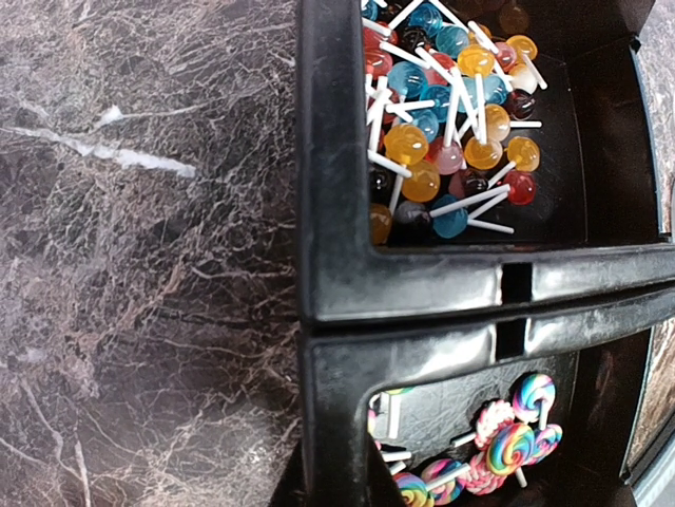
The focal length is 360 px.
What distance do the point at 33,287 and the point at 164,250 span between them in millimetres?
59

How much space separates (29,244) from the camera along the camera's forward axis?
0.349 ft

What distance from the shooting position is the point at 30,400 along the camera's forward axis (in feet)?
0.352

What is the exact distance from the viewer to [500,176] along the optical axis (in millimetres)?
131

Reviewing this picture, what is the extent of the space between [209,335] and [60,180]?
0.082 meters

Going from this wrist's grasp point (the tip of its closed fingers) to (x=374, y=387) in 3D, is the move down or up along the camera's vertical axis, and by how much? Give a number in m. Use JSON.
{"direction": "up", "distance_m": 0.035}

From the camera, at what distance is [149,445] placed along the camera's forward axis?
0.119 m

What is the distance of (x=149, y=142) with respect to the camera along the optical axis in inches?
4.54

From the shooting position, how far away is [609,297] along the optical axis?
62mm

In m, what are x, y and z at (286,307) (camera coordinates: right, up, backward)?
(-0.015, -0.019, -0.128)

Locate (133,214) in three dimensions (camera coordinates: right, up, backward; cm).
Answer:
(-6.9, 1.4, -11.6)

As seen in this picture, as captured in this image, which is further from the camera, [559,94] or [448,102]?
[559,94]

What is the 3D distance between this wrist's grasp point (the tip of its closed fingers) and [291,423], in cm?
4.3

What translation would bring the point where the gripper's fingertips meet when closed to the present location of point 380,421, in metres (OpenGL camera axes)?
(0.018, -0.010, -0.036)

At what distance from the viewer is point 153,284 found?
0.118 metres

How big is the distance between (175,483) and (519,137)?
20.4cm

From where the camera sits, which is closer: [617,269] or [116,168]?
[617,269]

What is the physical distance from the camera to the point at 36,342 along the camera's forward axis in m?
0.108

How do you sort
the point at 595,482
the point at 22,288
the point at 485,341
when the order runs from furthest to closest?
the point at 595,482 → the point at 22,288 → the point at 485,341

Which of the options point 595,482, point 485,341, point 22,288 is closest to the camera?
point 485,341

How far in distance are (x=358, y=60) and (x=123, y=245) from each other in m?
0.105

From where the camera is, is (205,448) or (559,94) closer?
(205,448)

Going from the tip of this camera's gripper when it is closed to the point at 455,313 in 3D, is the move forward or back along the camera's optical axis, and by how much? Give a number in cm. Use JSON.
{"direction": "back", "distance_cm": 4.1}

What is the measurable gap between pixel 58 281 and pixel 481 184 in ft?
0.544

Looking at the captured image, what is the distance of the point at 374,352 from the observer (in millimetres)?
50

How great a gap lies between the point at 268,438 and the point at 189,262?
0.074 m

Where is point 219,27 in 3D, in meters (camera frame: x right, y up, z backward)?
(-0.042, 0.088, -0.118)
